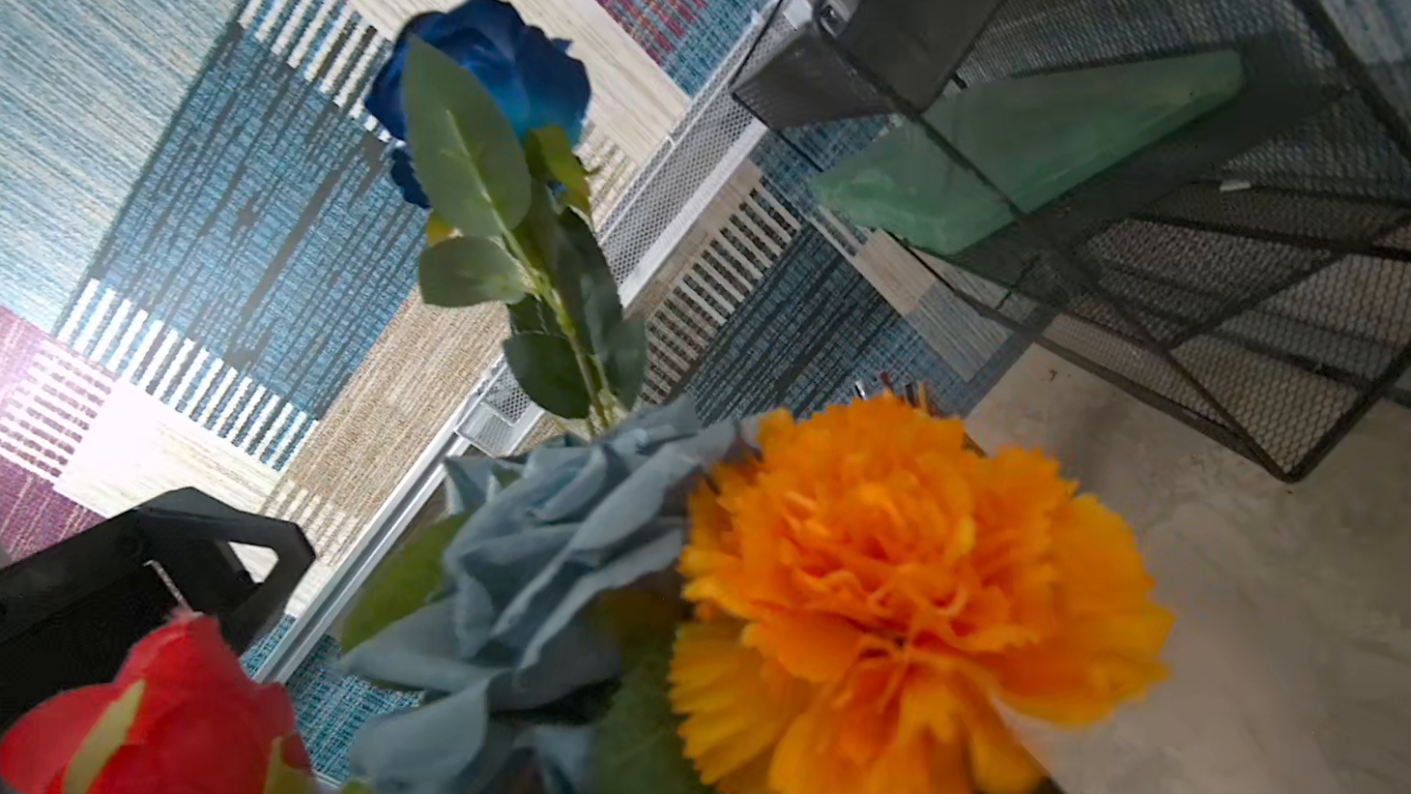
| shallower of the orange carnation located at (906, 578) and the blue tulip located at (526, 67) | The orange carnation. |
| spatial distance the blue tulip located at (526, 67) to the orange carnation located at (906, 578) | 20.8 cm. |
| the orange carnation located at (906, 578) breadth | 6.5 cm. |
